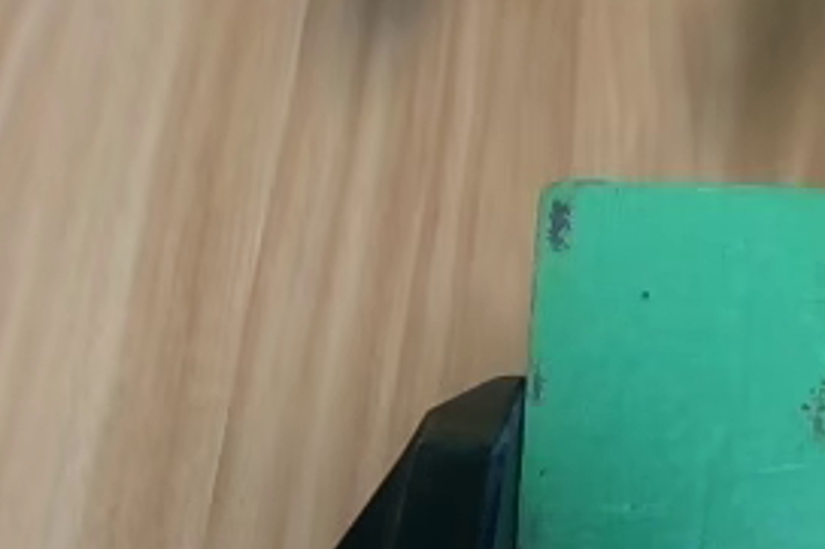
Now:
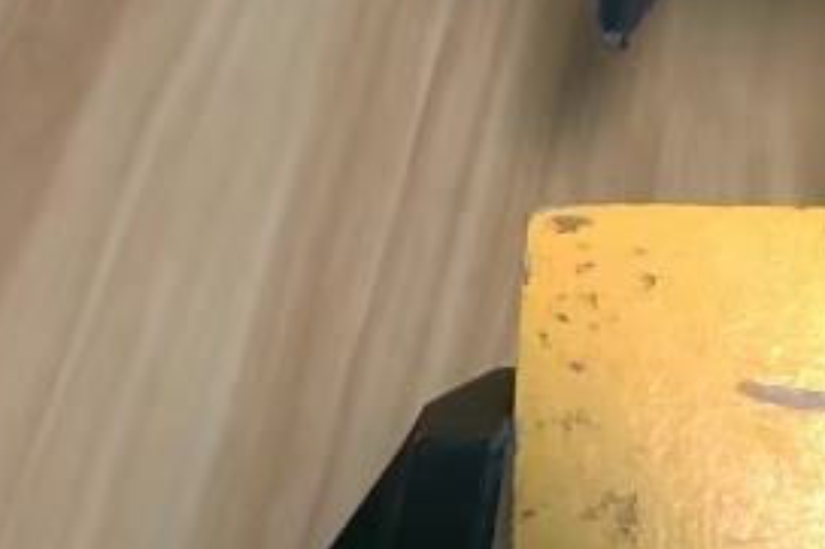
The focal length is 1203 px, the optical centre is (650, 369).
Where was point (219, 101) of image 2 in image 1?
[79, 24]
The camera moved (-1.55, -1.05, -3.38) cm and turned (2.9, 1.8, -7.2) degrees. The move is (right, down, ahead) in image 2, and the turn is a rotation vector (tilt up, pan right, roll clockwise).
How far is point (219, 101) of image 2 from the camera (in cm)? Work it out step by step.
In image 1: (79, 24)
Lens distortion: small
With the camera's turn undone = (79, 24) rotated by (-2.9, -1.8, 7.2) degrees = (85, 13)
Shift in x = 85 - 219 = -134 px
Pixels from centre = 85 - 650 = -565 px
Depth = (focal length * move right - pixels from centre * move ahead) / shift = (1203 * (-1.55) - (-565) * (-3.38)) / (-134) = (-1864.65 - 1909.7) / (-134) = -3774.35 / (-134) = 28.2 cm
